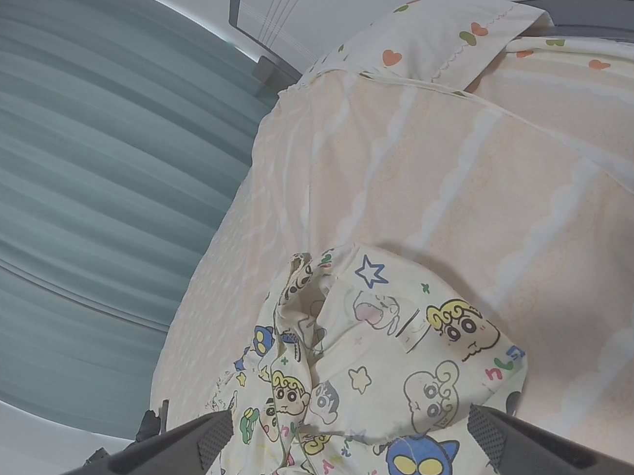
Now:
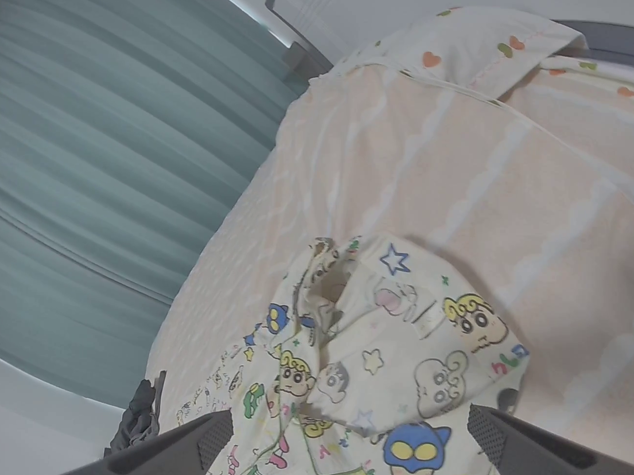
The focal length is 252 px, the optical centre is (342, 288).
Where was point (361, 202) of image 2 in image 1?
[334, 214]
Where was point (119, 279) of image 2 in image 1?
[113, 311]
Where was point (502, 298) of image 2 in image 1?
[488, 301]
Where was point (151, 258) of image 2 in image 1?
[143, 287]
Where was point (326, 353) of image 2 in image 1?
[315, 372]
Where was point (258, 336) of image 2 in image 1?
[247, 360]
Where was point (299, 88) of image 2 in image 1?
[271, 102]
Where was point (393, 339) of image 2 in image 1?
[379, 355]
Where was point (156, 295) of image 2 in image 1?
[155, 325]
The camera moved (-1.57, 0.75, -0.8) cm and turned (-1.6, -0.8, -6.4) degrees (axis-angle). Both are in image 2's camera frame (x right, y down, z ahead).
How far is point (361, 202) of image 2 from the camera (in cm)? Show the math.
Match in image 1: (334, 214)
Lens distortion: small
Without the rotation = (334, 214) rotated by (1.6, 0.8, 6.4) degrees = (346, 206)
Parallax in x = 346 - 361 = -15 px
Pixels from centre = 346 - 342 = 4 px
Depth = (focal length * move right - pixels from centre * move ahead) / parallax = (252 * (-1.57) - 4 * (-0.8)) / (-15) = (-395.64 - (-3.2)) / (-15) = -392.44 / (-15) = 26.2 cm
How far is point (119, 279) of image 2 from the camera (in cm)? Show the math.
Match in image 1: (113, 311)
Lens distortion: too large to triangulate
Depth by eye: about 132.9 cm
